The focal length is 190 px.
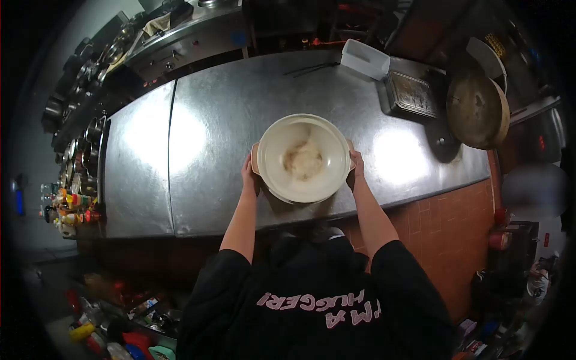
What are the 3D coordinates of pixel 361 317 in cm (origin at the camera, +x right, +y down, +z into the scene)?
(10.8, 19.5, 21.9)

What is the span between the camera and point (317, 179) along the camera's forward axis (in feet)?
1.85

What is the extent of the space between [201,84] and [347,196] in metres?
0.81

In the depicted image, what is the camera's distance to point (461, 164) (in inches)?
26.32

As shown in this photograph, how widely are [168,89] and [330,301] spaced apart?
3.514 ft

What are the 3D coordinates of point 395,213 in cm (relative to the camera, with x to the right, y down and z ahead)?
(101.3, 23.1, 158.6)

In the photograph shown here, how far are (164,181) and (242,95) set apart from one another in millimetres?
486

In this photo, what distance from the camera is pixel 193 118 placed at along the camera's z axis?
0.66 m

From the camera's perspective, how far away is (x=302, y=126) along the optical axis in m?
0.57

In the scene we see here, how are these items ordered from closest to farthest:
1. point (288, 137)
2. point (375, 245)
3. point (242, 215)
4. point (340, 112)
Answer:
point (375, 245) < point (242, 215) < point (288, 137) < point (340, 112)

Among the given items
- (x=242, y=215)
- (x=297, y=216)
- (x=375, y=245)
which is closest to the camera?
(x=375, y=245)

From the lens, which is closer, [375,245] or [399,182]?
[375,245]

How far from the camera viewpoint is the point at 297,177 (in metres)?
0.59

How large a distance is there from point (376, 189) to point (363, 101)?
0.39m

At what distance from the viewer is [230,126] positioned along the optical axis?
2.174 ft

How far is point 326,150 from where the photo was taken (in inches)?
22.78

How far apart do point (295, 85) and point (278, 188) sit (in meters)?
0.46

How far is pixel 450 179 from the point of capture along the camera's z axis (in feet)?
2.18

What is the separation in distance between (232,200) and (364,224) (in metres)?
0.44

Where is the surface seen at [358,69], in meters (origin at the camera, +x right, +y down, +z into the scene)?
(0.324, -0.580, 0.704)

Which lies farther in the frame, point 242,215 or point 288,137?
point 288,137

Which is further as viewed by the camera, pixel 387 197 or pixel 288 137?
pixel 387 197

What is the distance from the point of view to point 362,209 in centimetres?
47.9
